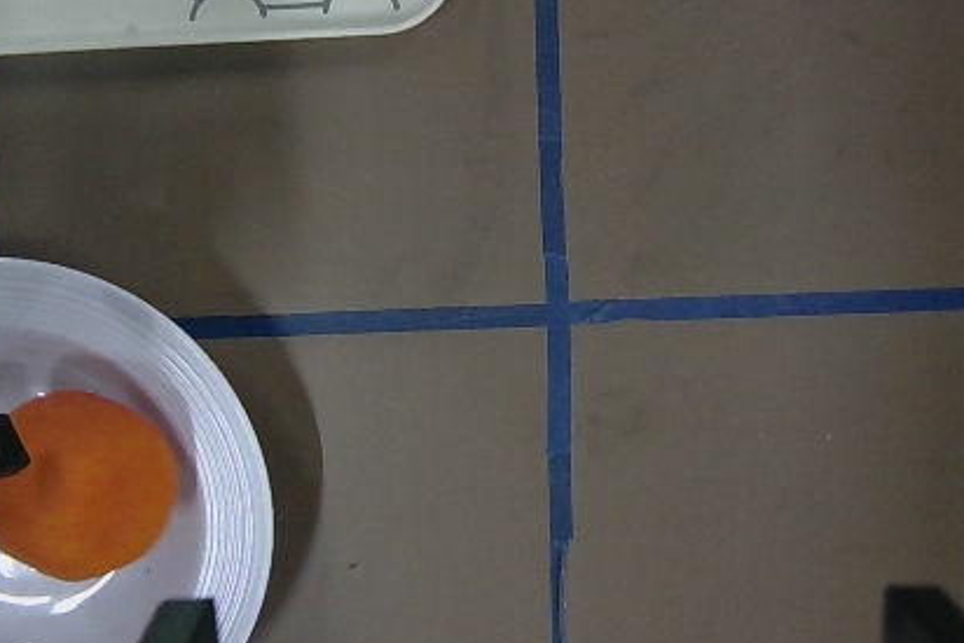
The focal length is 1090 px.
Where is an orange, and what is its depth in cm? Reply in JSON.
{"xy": [87, 510], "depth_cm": 43.8}
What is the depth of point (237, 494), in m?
0.462
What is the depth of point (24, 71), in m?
0.463
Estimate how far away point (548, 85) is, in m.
0.466
